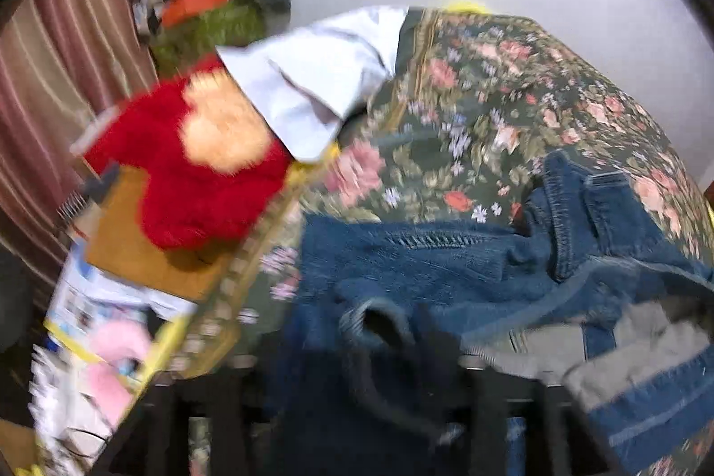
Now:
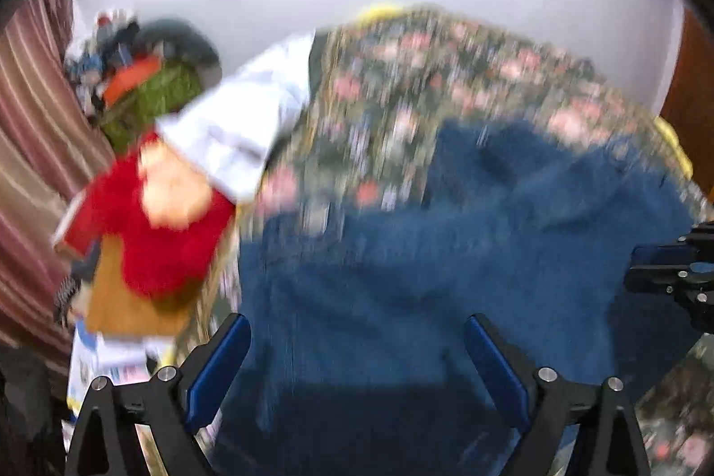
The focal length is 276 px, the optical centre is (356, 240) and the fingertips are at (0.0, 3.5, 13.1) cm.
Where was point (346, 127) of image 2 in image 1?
[438, 114]
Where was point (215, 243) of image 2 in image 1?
[264, 203]
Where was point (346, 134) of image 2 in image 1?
[439, 121]
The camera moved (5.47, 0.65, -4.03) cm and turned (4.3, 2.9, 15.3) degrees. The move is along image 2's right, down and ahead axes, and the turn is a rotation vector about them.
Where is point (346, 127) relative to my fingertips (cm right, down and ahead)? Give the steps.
Match in image 1: (438, 114)
Lens distortion: too large to triangulate
Estimated depth: about 32.9 cm
Right of the camera: about -1.3 cm
Down from the camera: about -14.3 cm
Offset = (right, down, depth) - fingertips = (-1.3, -14.3, 32.9) - (0.0, 3.5, 13.1) = (-1.3, -17.8, 19.8) cm
If I closed now, would that point be between the fingertips? no
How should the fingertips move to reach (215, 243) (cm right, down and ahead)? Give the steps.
Match in image 1: (264, 203)
Lens distortion: too large to triangulate
Estimated depth: about 30.0 cm
Right of the camera: about -16.9 cm
Down from the camera: about 0.4 cm
Offset = (right, down, depth) - fingertips = (-16.9, 0.4, 30.0) - (0.0, 3.5, 13.1) = (-16.9, -3.1, 16.9) cm
If I closed now, would that point be between the fingertips? no
